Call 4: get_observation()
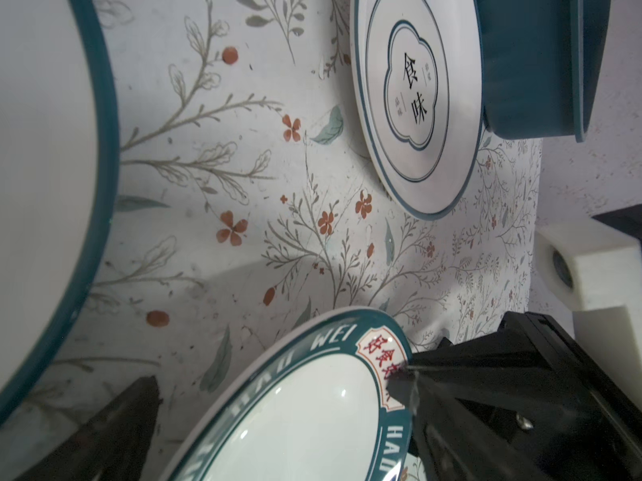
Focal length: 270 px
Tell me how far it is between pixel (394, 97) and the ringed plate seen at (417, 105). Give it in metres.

0.030

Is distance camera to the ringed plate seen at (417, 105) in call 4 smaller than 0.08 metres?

No

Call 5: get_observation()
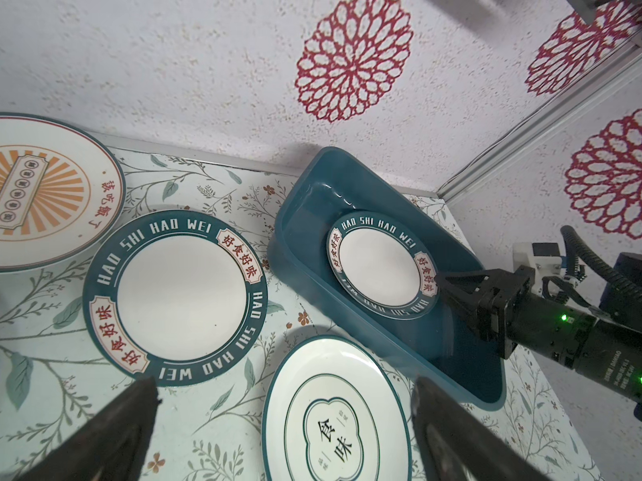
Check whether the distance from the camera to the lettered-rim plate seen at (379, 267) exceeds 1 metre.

No

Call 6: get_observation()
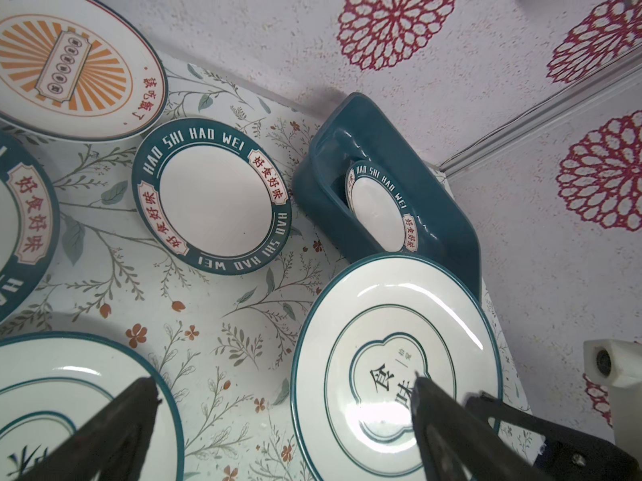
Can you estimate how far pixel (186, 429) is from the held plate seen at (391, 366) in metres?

0.174

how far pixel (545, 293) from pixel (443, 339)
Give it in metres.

0.568

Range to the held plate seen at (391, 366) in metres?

0.222

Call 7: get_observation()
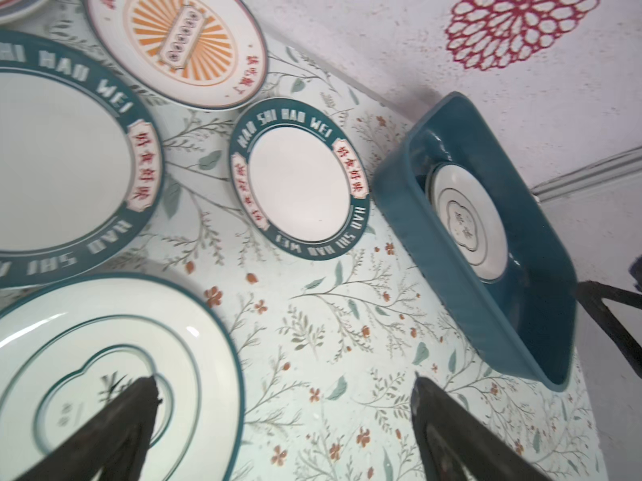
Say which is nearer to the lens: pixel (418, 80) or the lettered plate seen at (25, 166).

lettered plate seen at (25, 166)

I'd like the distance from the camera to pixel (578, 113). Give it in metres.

0.552

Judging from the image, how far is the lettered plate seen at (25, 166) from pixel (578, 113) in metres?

0.788

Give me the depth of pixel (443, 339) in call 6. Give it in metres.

0.244

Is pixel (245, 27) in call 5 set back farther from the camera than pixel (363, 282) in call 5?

No

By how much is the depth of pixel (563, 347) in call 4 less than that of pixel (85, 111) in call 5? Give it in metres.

0.128

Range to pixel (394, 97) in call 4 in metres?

0.182

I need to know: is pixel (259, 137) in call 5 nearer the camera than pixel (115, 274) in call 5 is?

No

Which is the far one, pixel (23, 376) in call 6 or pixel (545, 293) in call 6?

pixel (545, 293) in call 6

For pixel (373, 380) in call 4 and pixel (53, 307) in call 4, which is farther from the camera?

pixel (373, 380) in call 4

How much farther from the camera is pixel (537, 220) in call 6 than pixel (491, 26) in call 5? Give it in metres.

0.262

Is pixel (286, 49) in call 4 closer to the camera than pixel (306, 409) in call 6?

Yes

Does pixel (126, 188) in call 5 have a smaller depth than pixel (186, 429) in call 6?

No

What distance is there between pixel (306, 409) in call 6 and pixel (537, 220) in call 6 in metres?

0.722

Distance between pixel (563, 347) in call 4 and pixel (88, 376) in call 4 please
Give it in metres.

0.235

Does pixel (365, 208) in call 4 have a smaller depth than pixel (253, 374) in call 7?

Yes

